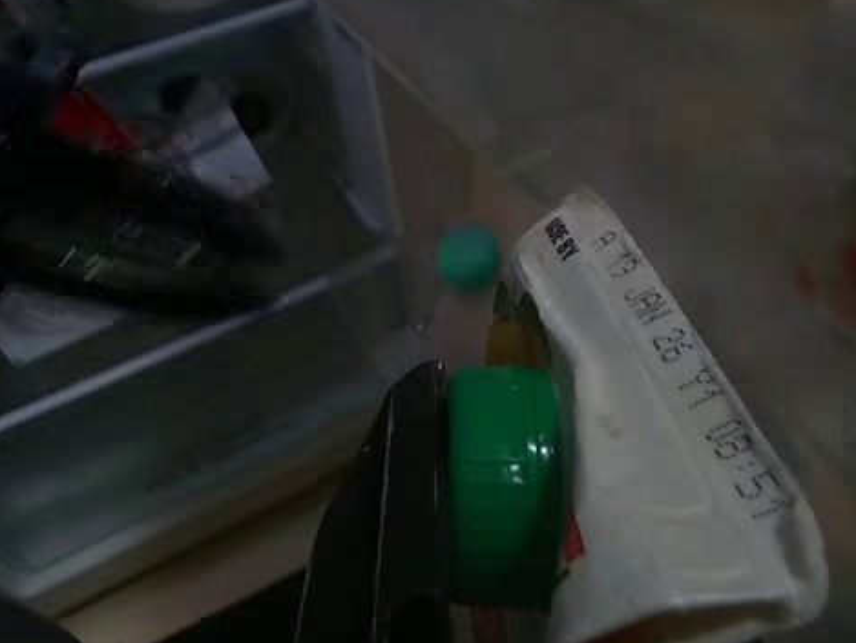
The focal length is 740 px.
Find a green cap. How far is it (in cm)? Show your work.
Position in the image: (504, 415)
Edge pixels: (506, 368), (506, 607)
Span in pixels = 607 - 368 = 239 px
Physical span: about 2.5 cm
Depth = focal length * physical span / span in pixels = 740 * 2.5 / 239 = 7.7 cm
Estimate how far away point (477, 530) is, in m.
0.076
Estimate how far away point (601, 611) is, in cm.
6.6
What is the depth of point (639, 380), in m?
0.078
